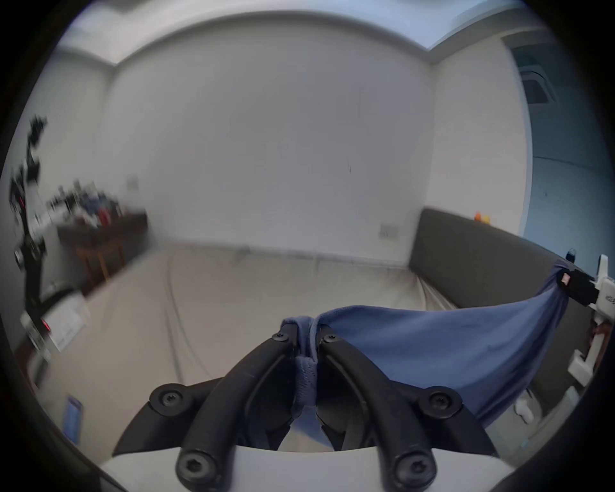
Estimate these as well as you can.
Operator: distance from camera to the point at (x=387, y=120)? Answer in a sentence.
Robot: The picture puts the point at (x=387, y=120) at a depth of 104.5 centimeters.
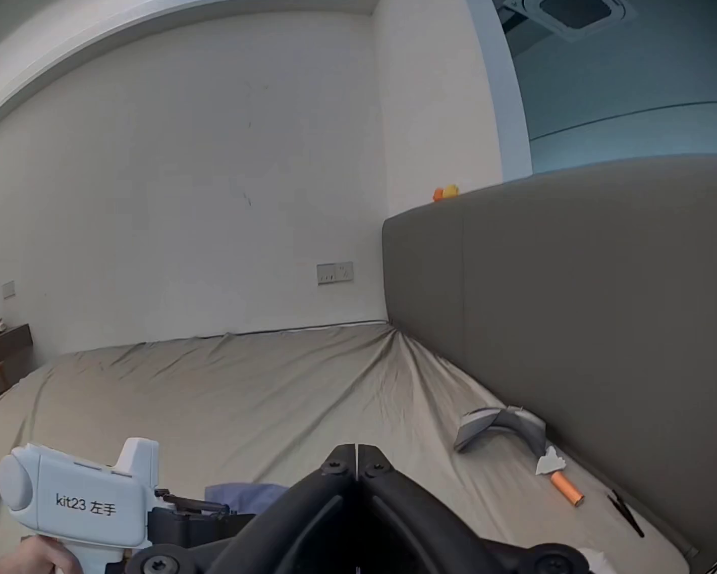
Operator: distance from camera to the point at (x=333, y=484)? Answer in a sentence.
Robot: The picture puts the point at (x=333, y=484) at a depth of 7.2 centimeters.
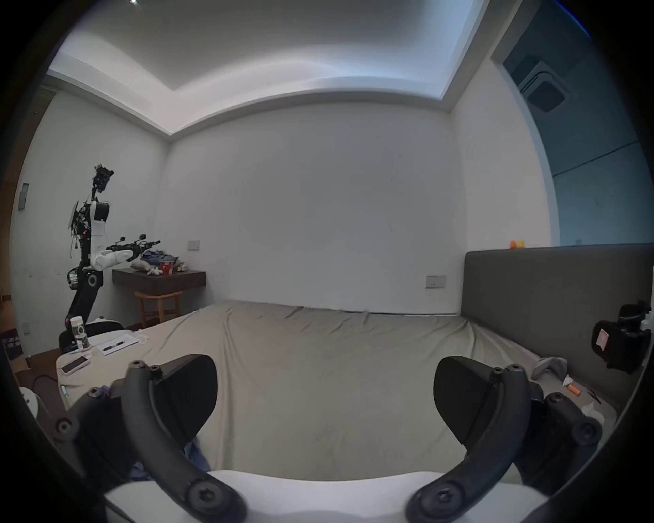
Operator: distance from camera to the point at (x=270, y=207)? Answer in a sentence.
Robot: The picture puts the point at (x=270, y=207) at a depth of 150.9 centimeters.
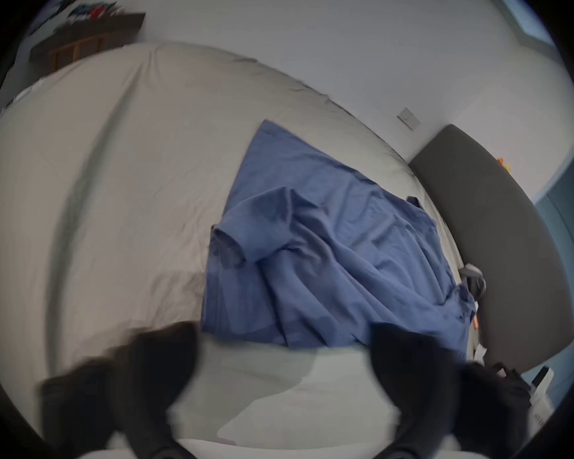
Operator: distance from camera to the point at (x=272, y=347)? Answer in a sentence.
Robot: The picture puts the point at (x=272, y=347) at a depth of 11.8 centimeters.
